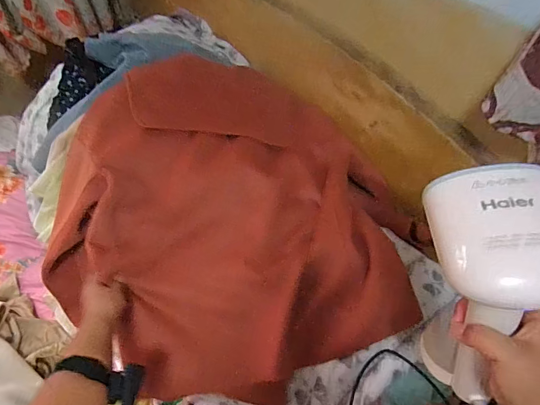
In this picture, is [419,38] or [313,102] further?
[313,102]

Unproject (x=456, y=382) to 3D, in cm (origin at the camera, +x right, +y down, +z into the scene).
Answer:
(20.3, 20.1, 39.9)

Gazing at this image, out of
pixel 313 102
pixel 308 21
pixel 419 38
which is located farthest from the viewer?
pixel 313 102

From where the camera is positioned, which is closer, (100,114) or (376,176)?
(100,114)

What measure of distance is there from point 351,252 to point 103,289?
0.433 metres

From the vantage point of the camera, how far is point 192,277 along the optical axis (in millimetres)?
660

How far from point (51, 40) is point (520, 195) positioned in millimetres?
1384

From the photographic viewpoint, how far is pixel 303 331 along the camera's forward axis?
2.052 ft

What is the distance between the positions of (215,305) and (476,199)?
47.5 cm

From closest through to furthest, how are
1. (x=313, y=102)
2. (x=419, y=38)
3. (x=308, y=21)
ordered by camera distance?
(x=419, y=38) → (x=308, y=21) → (x=313, y=102)

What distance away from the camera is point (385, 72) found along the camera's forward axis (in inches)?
29.02

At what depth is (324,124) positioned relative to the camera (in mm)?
871

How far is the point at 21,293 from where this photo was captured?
87.2 cm

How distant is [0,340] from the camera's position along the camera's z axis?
2.381ft

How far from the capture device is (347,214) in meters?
0.679

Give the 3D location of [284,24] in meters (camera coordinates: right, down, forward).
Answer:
(0.024, -0.392, 0.850)

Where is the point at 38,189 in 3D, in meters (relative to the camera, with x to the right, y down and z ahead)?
(-0.486, -0.025, 0.695)

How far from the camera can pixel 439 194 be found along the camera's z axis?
0.340 meters

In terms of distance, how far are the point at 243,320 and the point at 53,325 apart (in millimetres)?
530

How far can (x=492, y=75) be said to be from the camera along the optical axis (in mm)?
610

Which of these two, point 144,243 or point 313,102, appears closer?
point 144,243

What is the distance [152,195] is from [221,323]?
276mm

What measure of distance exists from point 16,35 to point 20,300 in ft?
2.790
